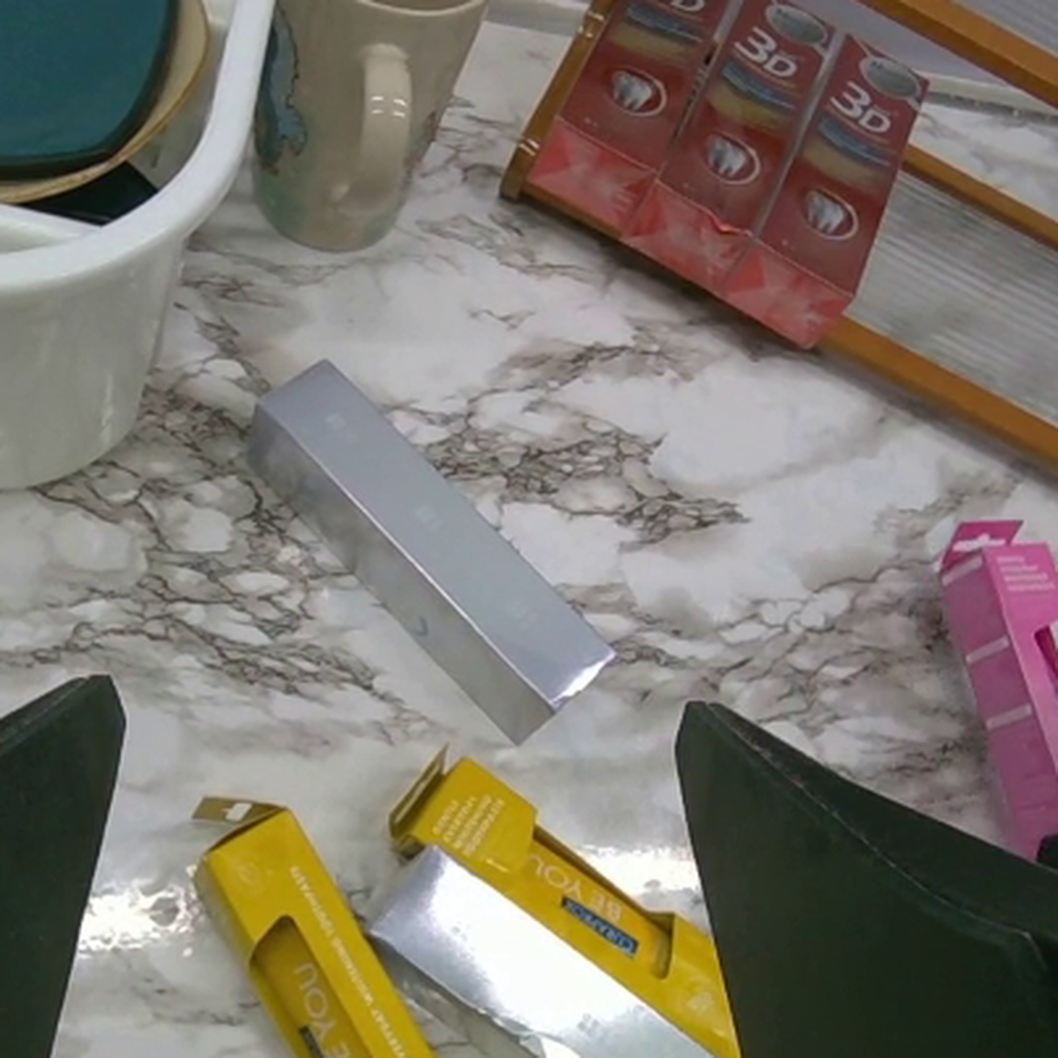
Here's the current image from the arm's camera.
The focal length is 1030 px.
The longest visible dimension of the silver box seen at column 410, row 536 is 0.166 metres.
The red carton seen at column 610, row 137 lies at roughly 0.487 metres from the camera.
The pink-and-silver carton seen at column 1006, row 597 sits 0.440 metres from the camera.
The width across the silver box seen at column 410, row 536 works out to 0.053 metres.
